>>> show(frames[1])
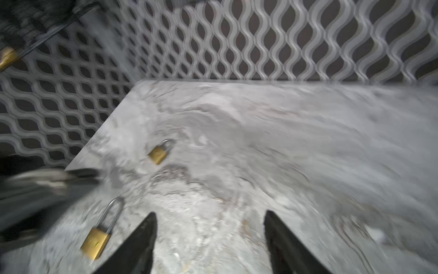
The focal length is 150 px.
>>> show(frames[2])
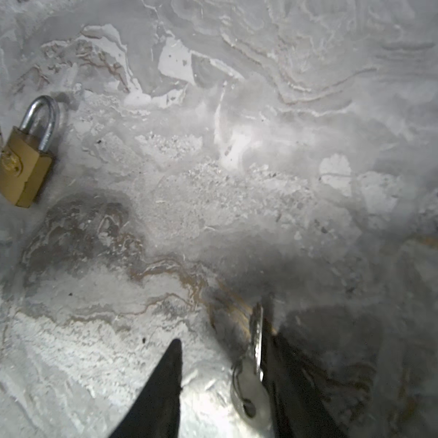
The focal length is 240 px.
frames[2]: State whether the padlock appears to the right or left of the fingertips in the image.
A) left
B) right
A) left
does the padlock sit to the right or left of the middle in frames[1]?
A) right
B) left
B) left
